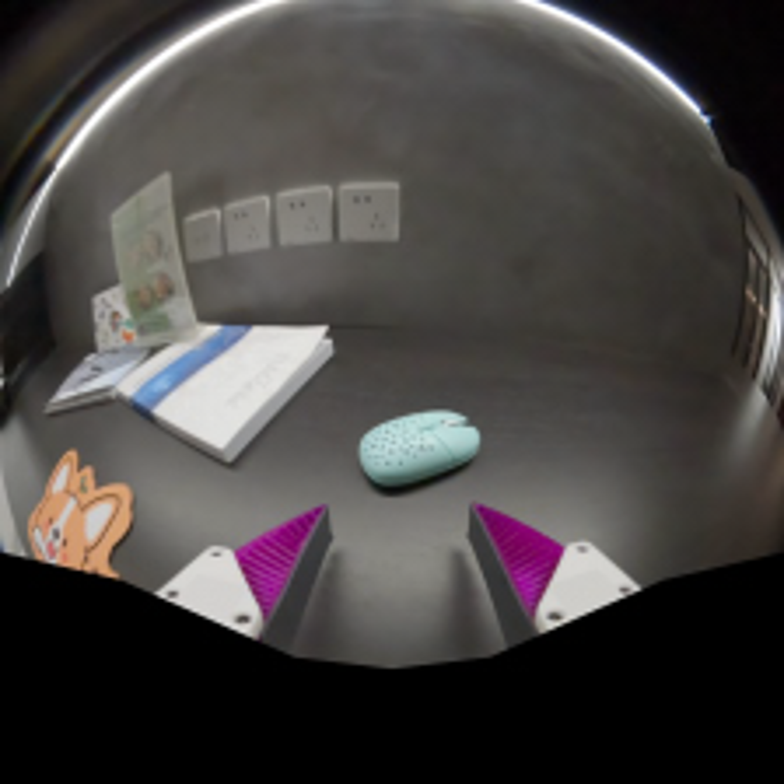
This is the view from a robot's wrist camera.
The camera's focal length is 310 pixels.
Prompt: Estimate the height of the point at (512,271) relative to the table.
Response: roughly 4.4 inches

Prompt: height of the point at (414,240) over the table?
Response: roughly 5.8 inches

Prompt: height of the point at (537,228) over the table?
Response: roughly 7.4 inches

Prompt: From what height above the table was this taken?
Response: roughly 8.0 inches

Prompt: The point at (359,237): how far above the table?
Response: roughly 6.0 inches

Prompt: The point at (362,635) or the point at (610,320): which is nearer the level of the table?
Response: the point at (362,635)

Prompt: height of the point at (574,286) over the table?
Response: roughly 4.1 inches

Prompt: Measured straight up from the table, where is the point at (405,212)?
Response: roughly 7.5 inches

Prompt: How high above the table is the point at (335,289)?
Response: roughly 2.7 inches

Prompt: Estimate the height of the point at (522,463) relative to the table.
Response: roughly 0.0 inches

